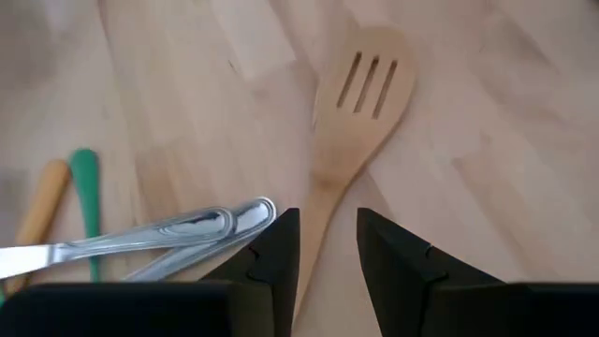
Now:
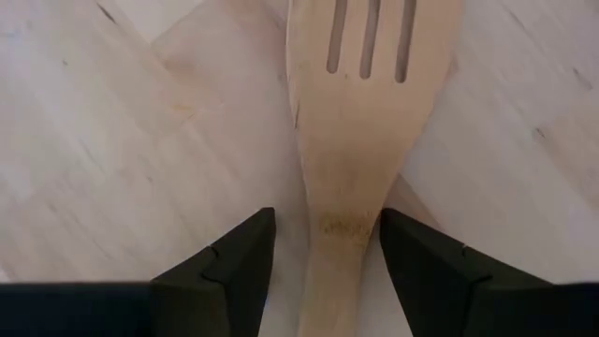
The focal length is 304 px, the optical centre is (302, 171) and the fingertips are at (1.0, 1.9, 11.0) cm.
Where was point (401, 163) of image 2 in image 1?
[366, 158]
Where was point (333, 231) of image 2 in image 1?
[322, 185]
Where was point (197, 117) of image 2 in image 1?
[261, 120]
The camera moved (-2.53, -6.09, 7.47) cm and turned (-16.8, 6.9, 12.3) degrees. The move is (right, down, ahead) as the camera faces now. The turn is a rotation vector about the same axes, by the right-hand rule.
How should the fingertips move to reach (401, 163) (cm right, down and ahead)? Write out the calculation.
In image 1: (366, 158)
Lens distortion: small
With the camera's turn undone = (366, 158) rotated by (16.8, -6.9, -12.3) degrees = (317, 56)
Disparity in y = 56 - 163 = -107 px
Pixels from centre = 56 - 171 = -115 px
Depth = (focal length · move down - pixels from centre · move ahead) / disparity = (304 · (-6.09) - (-115) · 7.47) / (-107) = (-1851.36 - (-859.05)) / (-107) = -992.31 / (-107) = 9.3 cm
Right of the camera = (x - centre x) · depth / focal length = (401 - 302) · 9.3 / 304 = 3.0 cm
Down from the camera = (y - centre y) · depth / focal length = (163 - 171) · 9.3 / 304 = -0.2 cm
From the fingertips = (right, down, depth) - fingertips = (3.0, -0.2, 9.3) - (1.0, 1.9, 11.0) = (2.0, -2.1, -1.7) cm
Between the fingers? no
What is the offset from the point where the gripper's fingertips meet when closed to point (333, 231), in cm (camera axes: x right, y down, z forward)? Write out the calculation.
In image 1: (322, 185)
Lens distortion: small
With the camera's turn undone = (322, 185) rotated by (16.8, -6.9, -12.3) degrees = (278, 94)
Disparity in y = 94 - 231 = -137 px
Pixels from centre = 94 - 171 = -77 px
Depth = (focal length · move down - pixels from centre · move ahead) / disparity = (304 · (-6.09) - (-77) · 7.47) / (-137) = (-1851.36 - (-575.19)) / (-137) = -1276.17 / (-137) = 9.3 cm
Right of the camera = (x - centre x) · depth / focal length = (333 - 302) · 9.3 / 304 = 0.9 cm
Down from the camera = (y - centre y) · depth / focal length = (231 - 171) · 9.3 / 304 = 1.8 cm
From the fingertips = (right, down, depth) - fingertips = (0.9, 1.8, 9.3) - (1.0, 1.9, 11.0) = (-0.1, -0.1, -1.7) cm
Between the fingers? yes
